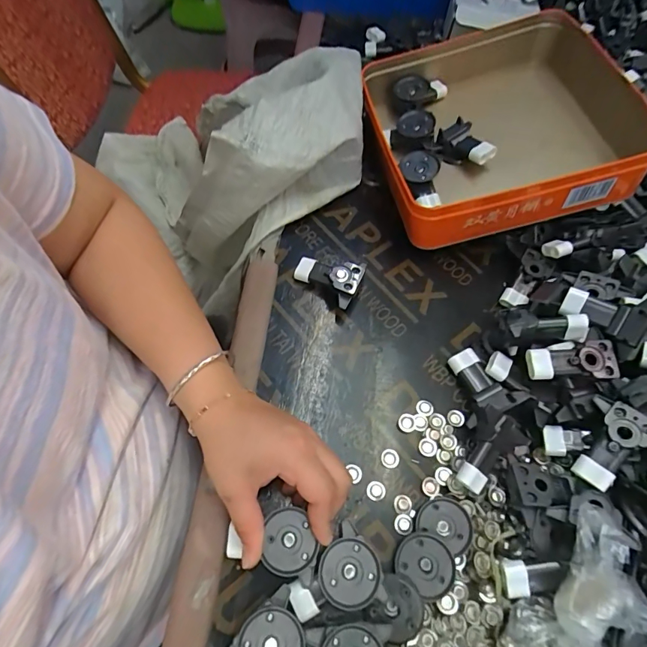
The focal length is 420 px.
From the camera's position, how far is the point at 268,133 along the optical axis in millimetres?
413

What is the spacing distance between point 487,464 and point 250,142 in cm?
35.3

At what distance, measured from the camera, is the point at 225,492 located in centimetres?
28.9

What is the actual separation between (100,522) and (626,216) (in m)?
0.559

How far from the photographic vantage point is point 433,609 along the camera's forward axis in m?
0.305

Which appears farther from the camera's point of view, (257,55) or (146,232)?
(257,55)

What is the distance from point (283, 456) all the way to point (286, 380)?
107 millimetres

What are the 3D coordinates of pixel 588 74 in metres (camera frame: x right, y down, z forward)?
(0.277, -0.260, 0.442)

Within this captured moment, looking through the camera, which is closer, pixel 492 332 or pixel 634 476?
pixel 634 476

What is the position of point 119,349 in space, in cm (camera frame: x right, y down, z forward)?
(-17.5, 2.2, 36.5)

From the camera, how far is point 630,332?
352 millimetres

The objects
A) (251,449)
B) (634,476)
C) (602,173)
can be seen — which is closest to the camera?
(251,449)

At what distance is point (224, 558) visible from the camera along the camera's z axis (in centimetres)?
30.8

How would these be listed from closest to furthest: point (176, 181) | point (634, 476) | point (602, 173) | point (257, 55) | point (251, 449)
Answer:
point (251, 449) → point (634, 476) → point (602, 173) → point (176, 181) → point (257, 55)

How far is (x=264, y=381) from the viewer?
1.247 feet

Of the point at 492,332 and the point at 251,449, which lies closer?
the point at 251,449

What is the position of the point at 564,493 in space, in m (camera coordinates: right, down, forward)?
(0.189, 0.133, 0.332)

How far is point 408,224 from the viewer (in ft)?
1.408

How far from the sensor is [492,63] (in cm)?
52.7

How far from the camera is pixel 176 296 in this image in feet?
1.140

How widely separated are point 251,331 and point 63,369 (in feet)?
0.526

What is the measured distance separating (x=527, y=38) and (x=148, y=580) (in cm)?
66.2

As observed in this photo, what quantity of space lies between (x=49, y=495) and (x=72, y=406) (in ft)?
0.171
